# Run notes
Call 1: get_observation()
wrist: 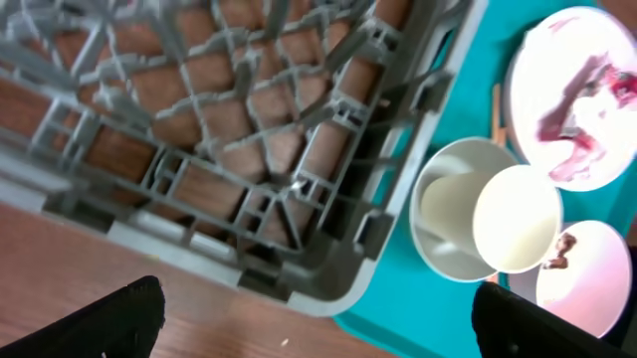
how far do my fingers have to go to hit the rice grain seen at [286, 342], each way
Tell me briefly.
Should be 2.8 cm left, 17.8 cm down and 11.8 cm forward.
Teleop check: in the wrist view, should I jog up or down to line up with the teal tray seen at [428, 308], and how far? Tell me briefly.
Offset is 17.8 cm down.
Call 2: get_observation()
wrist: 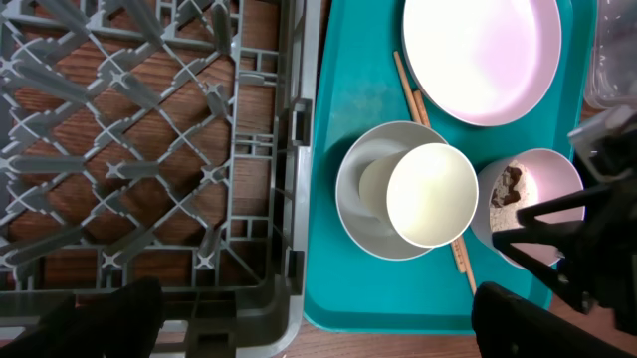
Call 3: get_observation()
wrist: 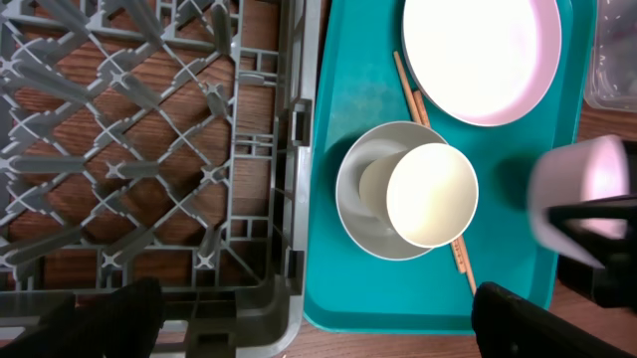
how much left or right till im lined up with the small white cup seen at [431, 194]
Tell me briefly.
Maybe 8.4 cm right.
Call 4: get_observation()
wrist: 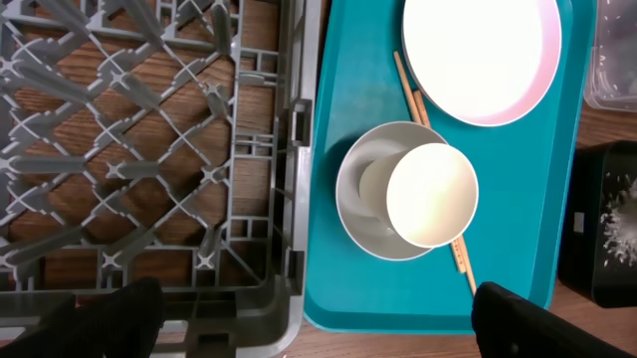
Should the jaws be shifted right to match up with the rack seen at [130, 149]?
Nope
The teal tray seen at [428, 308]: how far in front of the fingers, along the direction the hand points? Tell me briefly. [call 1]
It's 15.6 cm.
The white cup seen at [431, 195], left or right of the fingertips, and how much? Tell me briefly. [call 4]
Approximately 8.4 cm right.
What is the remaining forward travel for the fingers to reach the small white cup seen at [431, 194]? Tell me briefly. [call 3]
14.0 cm more.
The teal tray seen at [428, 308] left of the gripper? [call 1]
Nope
